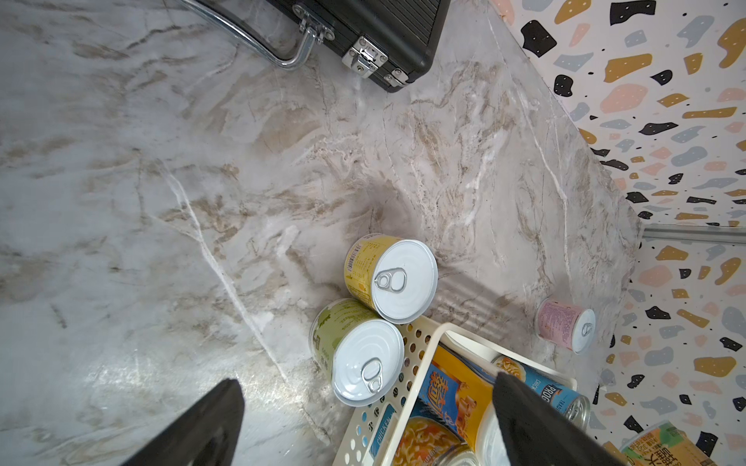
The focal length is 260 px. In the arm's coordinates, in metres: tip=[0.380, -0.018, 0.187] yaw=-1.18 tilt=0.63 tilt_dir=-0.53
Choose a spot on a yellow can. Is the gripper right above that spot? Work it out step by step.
Yellow can: pixel (389, 264)
Going straight down, the gripper lands at: (275, 282)
Error right in the picture ≈ 0.087 m
Error up in the picture ≈ 0.017 m
Picture right, in the arm's axes = (cos(yaw), sin(yaw)) = (cos(-1.18), sin(-1.18)) = (0.381, -0.925)
Picture up, in the arm's axes = (-sin(yaw), cos(yaw)) = (0.925, 0.381)
Move = error right × picture right + error up × picture up = 0.087 × (0.381, -0.925) + 0.017 × (0.925, 0.381) = (0.049, -0.074) m
Target = tip + move = (0.380, -0.018) + (0.049, -0.074) = (0.429, -0.092) m
Length of the move = √(0.049² + (-0.074)²) = 0.089 m
Lined up (within 0.02 m)? 0.089 ≥ 0.02, so no
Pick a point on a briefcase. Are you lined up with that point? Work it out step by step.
Briefcase: pixel (382, 36)
Going straight down, the gripper lands at: (275, 282)
Error right in the picture ≈ 0.075 m
Error up in the picture ≈ 0.190 m
Picture right, in the arm's axes = (cos(yaw), sin(yaw)) = (cos(-1.18), sin(-1.18)) = (0.381, -0.925)
Picture up, in the arm's axes = (-sin(yaw), cos(yaw)) = (0.925, 0.381)
Move = error right × picture right + error up × picture up = 0.075 × (0.381, -0.925) + 0.190 × (0.925, 0.381) = (0.204, 0.003) m
Target = tip + move = (0.380, -0.018) + (0.204, 0.003) = (0.584, -0.015) m
Length of the move = √(0.204² + 0.003²) = 0.204 m
Lined up (within 0.02 m)? 0.204 ≥ 0.02, so no
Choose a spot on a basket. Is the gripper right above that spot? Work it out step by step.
Basket: pixel (423, 332)
Going straight down, the gripper lands at: (275, 282)
Error right in the picture ≈ 0.127 m
Error up in the picture ≈ -0.049 m
Picture right, in the arm's axes = (cos(yaw), sin(yaw)) = (cos(-1.18), sin(-1.18)) = (0.381, -0.925)
Picture up, in the arm's axes = (-sin(yaw), cos(yaw)) = (0.925, 0.381)
Move = error right × picture right + error up × picture up = 0.127 × (0.381, -0.925) + (-0.049) × (0.925, 0.381) = (0.003, -0.136) m
Target = tip + move = (0.380, -0.018) + (0.003, -0.136) = (0.383, -0.154) m
Length of the move = √(0.003² + (-0.136)²) = 0.136 m
Lined up (within 0.02 m)? 0.136 ≥ 0.02, so no
